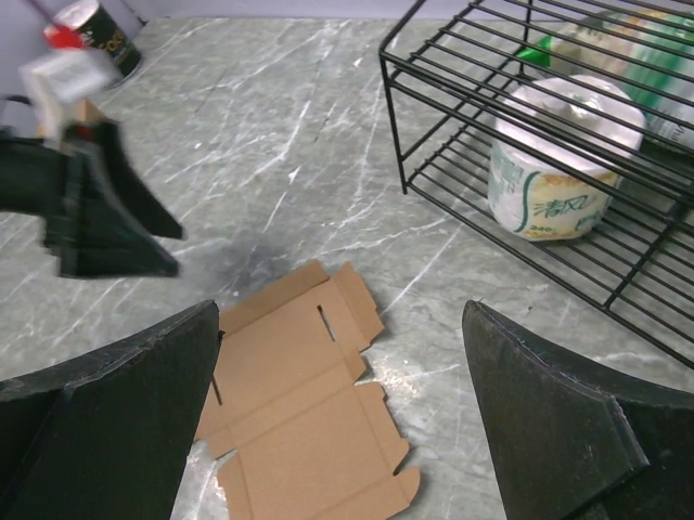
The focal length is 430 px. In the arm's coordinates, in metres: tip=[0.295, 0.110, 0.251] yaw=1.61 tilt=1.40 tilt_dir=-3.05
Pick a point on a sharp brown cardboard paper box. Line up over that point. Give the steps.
Sharp brown cardboard paper box: at (317, 439)
Where the gripper would land: (436, 419)
Error right in the picture ≈ -0.105 m
Error up in the picture ≈ -0.013 m
Picture right, in the arm's axes = (cos(yaw), sin(yaw)) = (cos(1.61), sin(1.61)) = (-0.039, 0.999)
Picture up, in the arm's axes = (-sin(yaw), cos(yaw)) = (-0.999, -0.039)
Move = error right × picture right + error up × picture up = -0.105 × (-0.039, 0.999) + (-0.013) × (-0.999, -0.039) = (0.017, -0.104) m
New position = tip + move = (0.295, 0.110) + (0.017, -0.104) = (0.312, 0.006) m
Distance to move = √(0.017² + (-0.104)²) = 0.105 m
Lined up before moving (within 0.02 m)? 0.105 ≥ 0.02, so no
